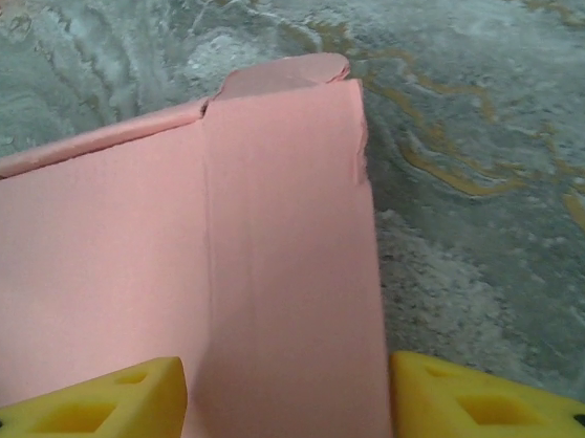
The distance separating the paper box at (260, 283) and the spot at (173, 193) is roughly 37 millimeters.
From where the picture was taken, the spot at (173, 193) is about 112 millimeters away.
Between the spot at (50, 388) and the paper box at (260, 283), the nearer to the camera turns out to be the paper box at (260, 283).
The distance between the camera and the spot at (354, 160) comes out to 93 millimeters.
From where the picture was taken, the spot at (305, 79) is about 104 millimeters away.
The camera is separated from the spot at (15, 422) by 63 millimeters.
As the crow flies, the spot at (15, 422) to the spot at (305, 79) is 92 millimeters.
